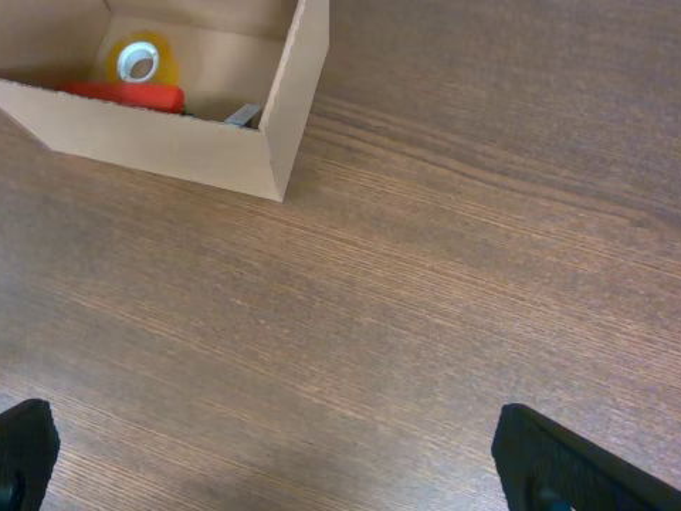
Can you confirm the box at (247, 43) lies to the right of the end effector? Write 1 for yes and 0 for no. 0
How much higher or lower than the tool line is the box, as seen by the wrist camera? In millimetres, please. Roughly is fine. It's 72 mm up.
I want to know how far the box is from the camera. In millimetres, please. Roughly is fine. 365 mm or so.
